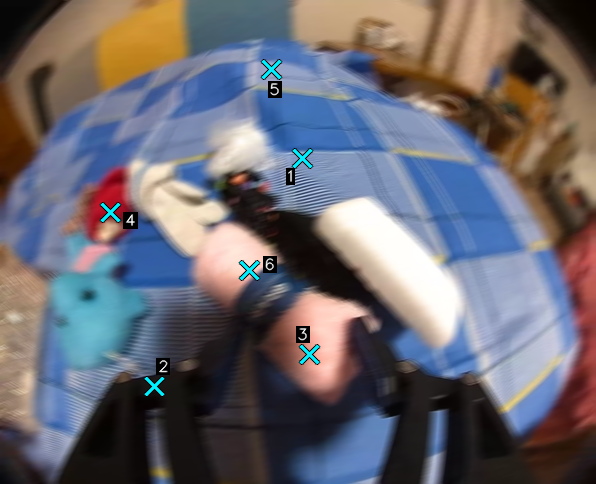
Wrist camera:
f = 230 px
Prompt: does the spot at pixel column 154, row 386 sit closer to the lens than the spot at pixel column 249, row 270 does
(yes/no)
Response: yes

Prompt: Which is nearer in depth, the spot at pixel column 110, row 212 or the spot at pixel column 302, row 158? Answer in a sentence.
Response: Of the spot at pixel column 110, row 212 and the spot at pixel column 302, row 158, the one in front from the camera's view is the spot at pixel column 110, row 212.

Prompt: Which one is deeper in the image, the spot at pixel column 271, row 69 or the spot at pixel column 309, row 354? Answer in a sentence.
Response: Of the pair the spot at pixel column 309, row 354 and the spot at pixel column 271, row 69, the one farther out is the spot at pixel column 271, row 69.

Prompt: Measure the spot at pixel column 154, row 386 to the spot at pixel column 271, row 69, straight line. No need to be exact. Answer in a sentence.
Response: The spot at pixel column 271, row 69 lies at a distance from the spot at pixel column 154, row 386 of about 19 in.

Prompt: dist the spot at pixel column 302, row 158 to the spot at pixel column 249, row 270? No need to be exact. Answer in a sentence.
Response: The 3D distance between the spot at pixel column 302, row 158 and the spot at pixel column 249, row 270 comes to 6 in.

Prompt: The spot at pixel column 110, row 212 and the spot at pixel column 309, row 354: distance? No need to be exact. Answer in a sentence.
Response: The 3D distance between the spot at pixel column 110, row 212 and the spot at pixel column 309, row 354 comes to 8 in.

